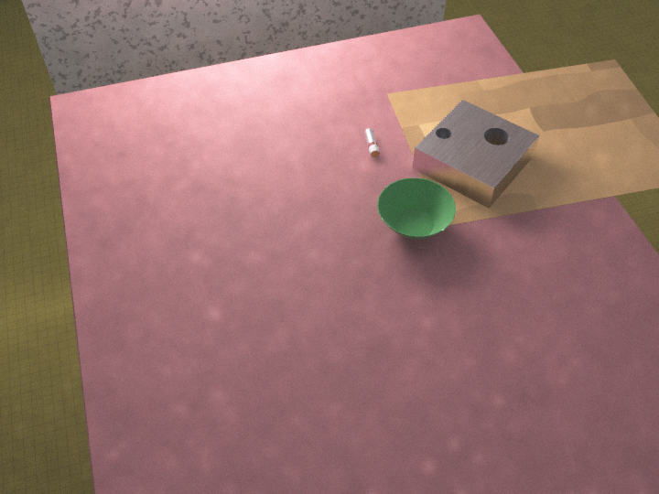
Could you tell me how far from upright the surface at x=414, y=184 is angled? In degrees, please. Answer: About 30 degrees
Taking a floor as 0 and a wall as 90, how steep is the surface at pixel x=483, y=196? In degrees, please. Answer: About 90 degrees
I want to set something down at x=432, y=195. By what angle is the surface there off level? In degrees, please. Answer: About 56 degrees
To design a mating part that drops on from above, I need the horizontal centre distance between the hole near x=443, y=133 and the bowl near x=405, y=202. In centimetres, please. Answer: About 15 centimetres
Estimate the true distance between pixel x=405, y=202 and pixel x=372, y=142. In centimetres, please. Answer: About 13 centimetres
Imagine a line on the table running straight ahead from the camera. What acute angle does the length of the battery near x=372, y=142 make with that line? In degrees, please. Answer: About 9 degrees
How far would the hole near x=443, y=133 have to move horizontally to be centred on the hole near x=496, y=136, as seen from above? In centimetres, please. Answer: About 8 centimetres
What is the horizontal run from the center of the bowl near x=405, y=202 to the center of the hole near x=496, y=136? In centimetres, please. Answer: About 19 centimetres
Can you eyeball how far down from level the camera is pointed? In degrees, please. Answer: About 52 degrees
